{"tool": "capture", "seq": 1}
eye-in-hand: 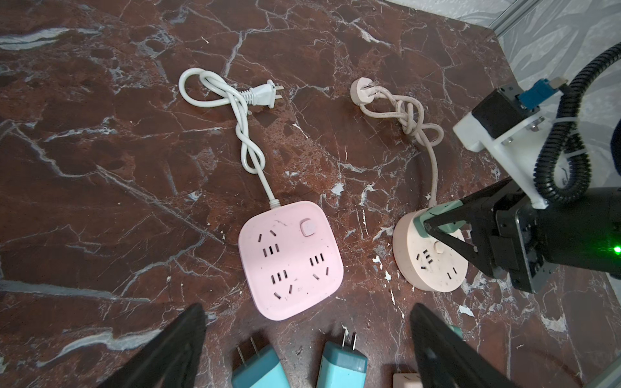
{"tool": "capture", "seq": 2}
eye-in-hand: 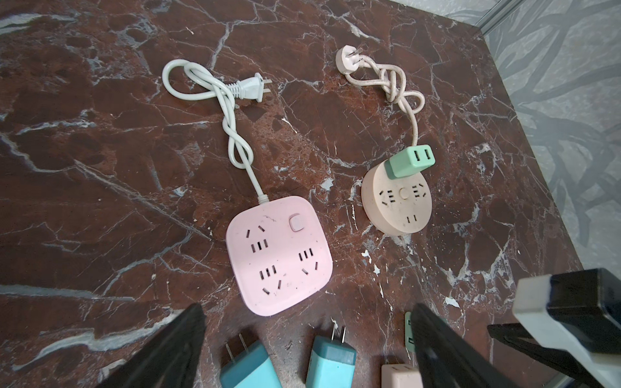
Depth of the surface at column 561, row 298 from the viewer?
5.0in
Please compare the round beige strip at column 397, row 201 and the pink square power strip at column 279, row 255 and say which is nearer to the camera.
the pink square power strip
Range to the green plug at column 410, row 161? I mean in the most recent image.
10.2in
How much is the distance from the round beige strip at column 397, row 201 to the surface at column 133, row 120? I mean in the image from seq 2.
12.6in
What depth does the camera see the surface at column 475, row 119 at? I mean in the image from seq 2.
18.4in
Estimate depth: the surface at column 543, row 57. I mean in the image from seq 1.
21.2in
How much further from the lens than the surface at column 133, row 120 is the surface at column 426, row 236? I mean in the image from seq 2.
4.0in
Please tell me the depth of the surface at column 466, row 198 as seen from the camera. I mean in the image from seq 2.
15.3in
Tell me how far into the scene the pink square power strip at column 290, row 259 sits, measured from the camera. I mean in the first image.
8.7in
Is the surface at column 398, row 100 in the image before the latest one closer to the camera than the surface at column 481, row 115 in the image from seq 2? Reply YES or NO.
YES
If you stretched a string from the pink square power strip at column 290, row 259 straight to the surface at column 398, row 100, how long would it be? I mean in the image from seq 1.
11.3in
